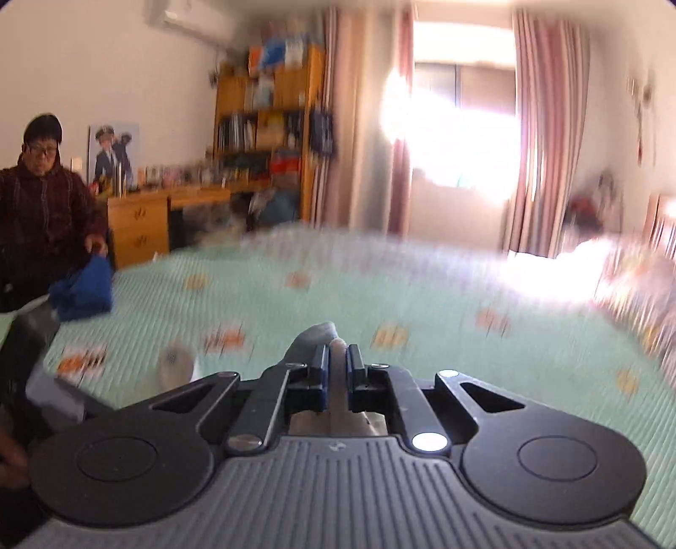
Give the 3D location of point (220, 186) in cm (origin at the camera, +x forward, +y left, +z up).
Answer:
(213.2, 86.1, 65.1)

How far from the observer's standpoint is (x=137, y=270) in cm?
94.9

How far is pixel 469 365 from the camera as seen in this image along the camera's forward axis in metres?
0.57

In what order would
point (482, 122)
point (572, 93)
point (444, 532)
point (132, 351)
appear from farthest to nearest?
point (482, 122)
point (572, 93)
point (132, 351)
point (444, 532)

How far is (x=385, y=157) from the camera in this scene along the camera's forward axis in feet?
7.86

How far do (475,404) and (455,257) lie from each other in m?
1.48

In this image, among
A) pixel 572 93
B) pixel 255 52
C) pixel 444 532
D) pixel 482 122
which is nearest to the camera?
pixel 444 532

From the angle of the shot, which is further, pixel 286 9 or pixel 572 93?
pixel 286 9

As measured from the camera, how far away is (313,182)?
2.48 meters

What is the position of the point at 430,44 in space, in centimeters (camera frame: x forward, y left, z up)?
(236.7, -88.6, 224.1)

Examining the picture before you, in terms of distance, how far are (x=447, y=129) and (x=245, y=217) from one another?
7.093 feet

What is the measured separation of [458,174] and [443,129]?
0.53 meters

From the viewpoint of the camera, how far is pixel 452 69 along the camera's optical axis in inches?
105.32

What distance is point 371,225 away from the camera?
2.55 m

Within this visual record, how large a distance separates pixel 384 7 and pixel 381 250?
2.32 meters

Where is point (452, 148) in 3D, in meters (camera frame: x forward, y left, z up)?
(2.793, -1.113, 1.246)

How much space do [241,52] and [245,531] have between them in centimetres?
339.7

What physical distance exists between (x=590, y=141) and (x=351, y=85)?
2.05 m

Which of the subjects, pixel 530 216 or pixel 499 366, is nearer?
pixel 499 366

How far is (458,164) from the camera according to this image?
2.79 meters

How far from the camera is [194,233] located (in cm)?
226.5

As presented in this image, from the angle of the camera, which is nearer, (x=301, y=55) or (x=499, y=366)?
(x=499, y=366)

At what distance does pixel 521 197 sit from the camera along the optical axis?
82.81 inches
